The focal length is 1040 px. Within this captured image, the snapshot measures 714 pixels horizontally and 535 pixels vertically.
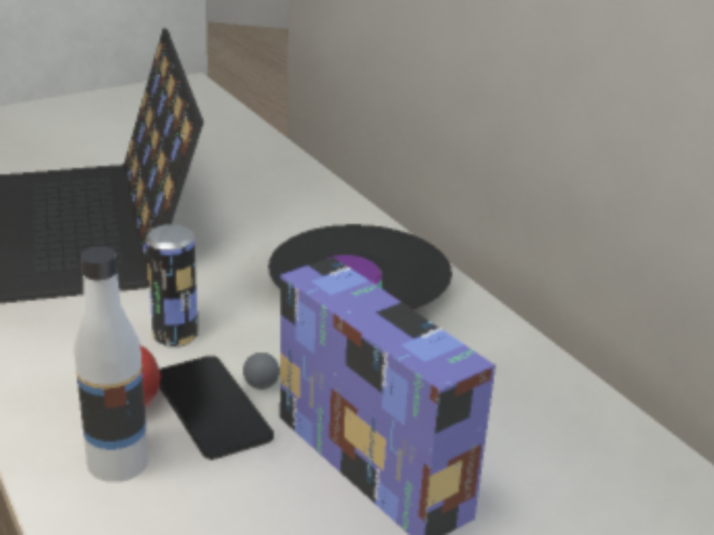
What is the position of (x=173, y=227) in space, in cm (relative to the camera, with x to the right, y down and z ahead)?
(-20.2, -4.5, 113.0)

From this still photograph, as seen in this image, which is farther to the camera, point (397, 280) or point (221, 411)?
point (397, 280)

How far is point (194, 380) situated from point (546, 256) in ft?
2.01

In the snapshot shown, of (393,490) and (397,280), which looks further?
(397,280)

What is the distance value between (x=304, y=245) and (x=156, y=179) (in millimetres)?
209

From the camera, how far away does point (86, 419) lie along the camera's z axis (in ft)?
3.08

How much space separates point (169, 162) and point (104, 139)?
441 mm

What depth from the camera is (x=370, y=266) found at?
1122 mm

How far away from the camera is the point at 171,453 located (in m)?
1.01

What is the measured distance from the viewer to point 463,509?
3.062 ft

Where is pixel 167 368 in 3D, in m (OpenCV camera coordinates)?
(-0.206, 0.110, 1.115)

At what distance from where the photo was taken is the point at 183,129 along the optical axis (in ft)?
4.04

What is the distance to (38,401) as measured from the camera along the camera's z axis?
3.496ft

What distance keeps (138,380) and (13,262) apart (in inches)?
17.47

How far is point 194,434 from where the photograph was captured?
102.1 cm

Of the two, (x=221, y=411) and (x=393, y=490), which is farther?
(x=221, y=411)

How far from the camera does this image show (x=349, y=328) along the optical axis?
2.985ft
